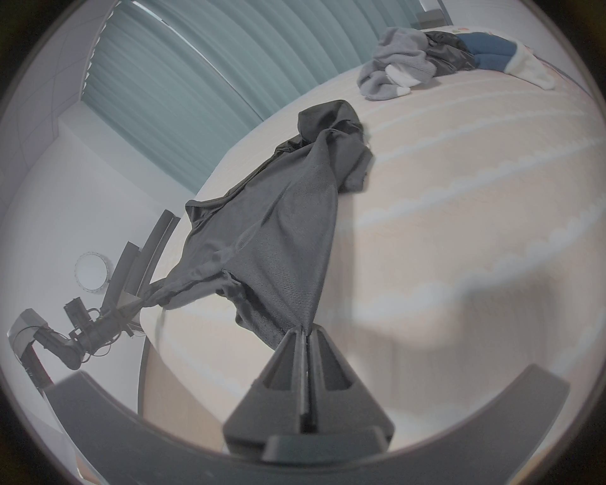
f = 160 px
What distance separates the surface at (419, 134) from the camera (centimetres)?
about 14.2 cm
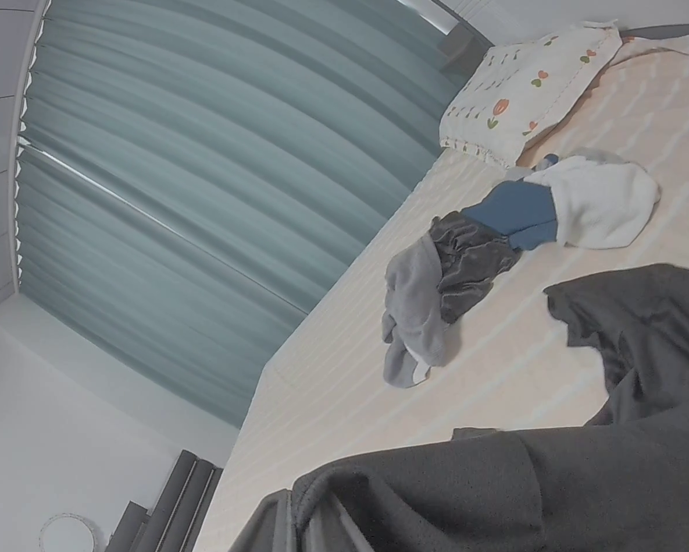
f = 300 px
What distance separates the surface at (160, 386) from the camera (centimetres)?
about 240.6 cm
